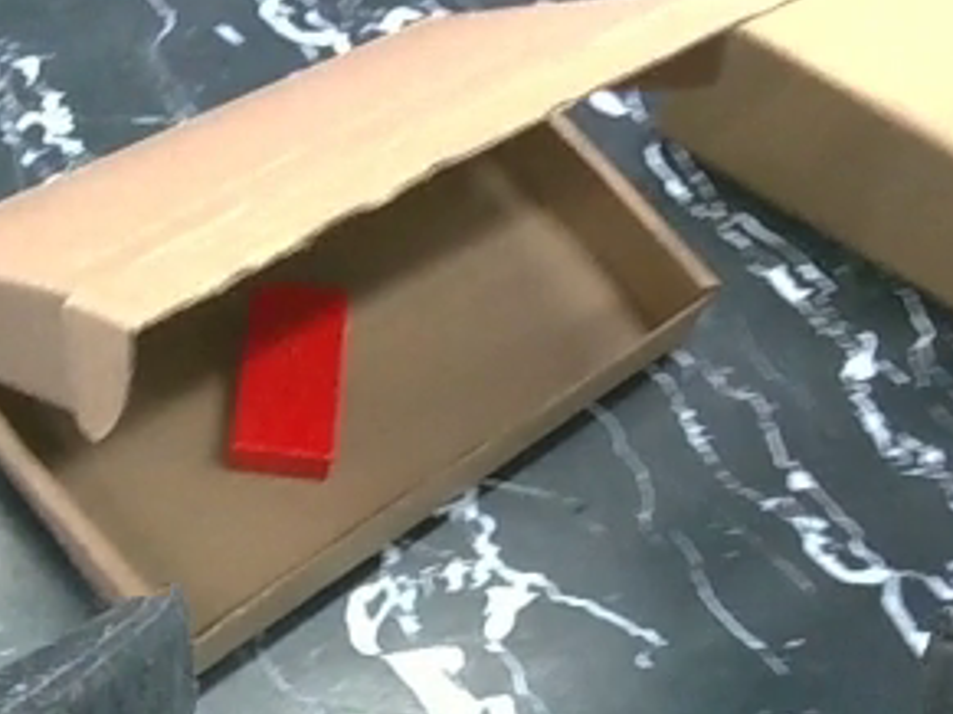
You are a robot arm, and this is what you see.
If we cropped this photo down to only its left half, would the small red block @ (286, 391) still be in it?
yes

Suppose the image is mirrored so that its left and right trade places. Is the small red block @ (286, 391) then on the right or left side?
right

